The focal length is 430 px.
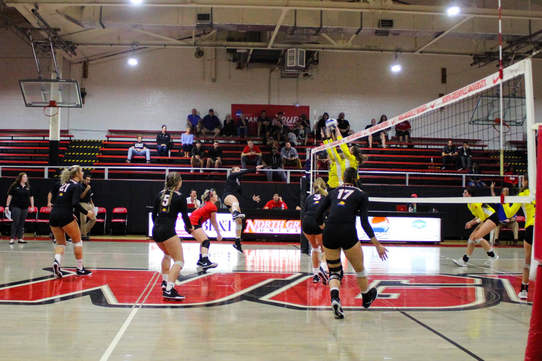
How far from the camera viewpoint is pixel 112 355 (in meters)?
3.71

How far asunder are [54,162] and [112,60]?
21.5 feet

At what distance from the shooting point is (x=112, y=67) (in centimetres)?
2181

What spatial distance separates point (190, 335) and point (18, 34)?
19.0 metres

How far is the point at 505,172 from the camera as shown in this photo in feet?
57.7

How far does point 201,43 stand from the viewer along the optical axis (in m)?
18.5

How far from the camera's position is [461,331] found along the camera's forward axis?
4.62 m

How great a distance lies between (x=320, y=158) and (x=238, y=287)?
376 inches

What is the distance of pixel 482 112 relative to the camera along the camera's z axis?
16625 millimetres

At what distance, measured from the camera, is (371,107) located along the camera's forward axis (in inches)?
902

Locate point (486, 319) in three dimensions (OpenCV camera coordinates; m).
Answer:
(2.55, 1.64, 5.12)

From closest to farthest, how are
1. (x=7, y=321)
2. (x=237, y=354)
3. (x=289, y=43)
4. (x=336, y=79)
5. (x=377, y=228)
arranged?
(x=237, y=354) < (x=7, y=321) < (x=377, y=228) < (x=289, y=43) < (x=336, y=79)

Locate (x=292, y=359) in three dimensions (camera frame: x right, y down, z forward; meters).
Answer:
(0.19, 1.53, 3.70)

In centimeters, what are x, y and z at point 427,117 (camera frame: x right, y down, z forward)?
(828, -332, 2291)

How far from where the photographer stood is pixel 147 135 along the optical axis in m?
21.7

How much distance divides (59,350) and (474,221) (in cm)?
836

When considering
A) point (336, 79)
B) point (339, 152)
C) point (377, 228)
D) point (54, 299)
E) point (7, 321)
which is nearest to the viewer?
point (7, 321)

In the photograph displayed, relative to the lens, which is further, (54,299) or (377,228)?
(377,228)

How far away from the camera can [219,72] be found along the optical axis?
22.3 meters

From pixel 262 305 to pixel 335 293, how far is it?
1.08m

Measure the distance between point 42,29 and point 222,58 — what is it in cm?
890
